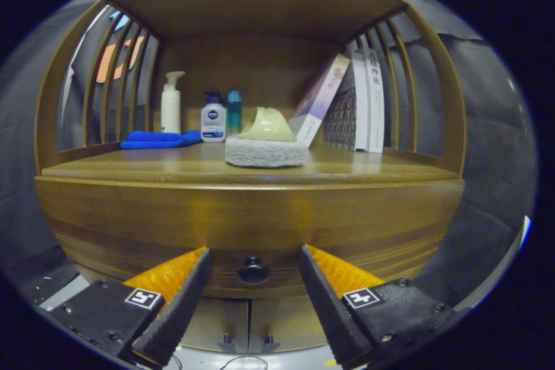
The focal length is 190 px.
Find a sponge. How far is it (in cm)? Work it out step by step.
Position in the image: (249, 152)
Edges: (225, 150), (305, 157)
Apparent span = sqrt((305 - 225)**2 + (157 - 150)**2) = 80 px
True span ~ 6.7 cm
Distance from the camera = focal length * true span / apparent span = 190 * 6.7 / 80 = 15.9 cm
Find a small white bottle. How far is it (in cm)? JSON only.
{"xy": [213, 111], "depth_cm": 41.1}
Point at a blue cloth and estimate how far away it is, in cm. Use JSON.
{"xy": [141, 139], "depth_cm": 31.4}
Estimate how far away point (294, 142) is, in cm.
15.6
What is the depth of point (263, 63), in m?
0.413
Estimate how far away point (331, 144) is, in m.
0.422
